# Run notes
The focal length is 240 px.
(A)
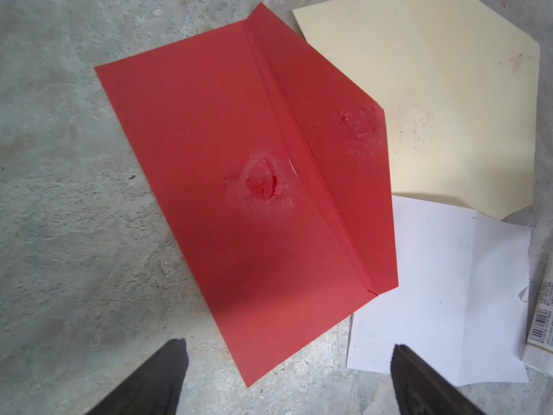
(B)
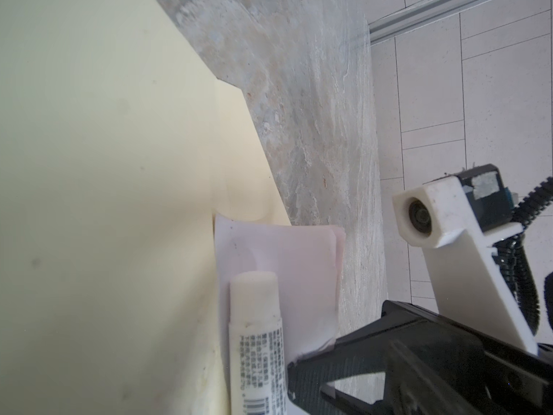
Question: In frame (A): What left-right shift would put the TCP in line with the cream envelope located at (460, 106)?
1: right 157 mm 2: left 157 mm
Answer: 1: right 157 mm

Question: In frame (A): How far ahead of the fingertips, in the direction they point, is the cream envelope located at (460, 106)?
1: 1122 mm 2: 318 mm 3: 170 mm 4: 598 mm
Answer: 3: 170 mm

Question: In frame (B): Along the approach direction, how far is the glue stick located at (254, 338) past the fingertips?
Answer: 10 mm

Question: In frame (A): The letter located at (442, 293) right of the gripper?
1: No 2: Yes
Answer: 2: Yes

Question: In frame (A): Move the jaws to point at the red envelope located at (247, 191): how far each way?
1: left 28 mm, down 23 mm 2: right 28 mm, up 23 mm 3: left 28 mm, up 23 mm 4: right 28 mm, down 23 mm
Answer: 3: left 28 mm, up 23 mm

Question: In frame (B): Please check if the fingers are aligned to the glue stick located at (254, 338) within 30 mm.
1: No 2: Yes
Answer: 2: Yes

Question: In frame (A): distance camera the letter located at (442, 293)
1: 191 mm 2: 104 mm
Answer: 1: 191 mm

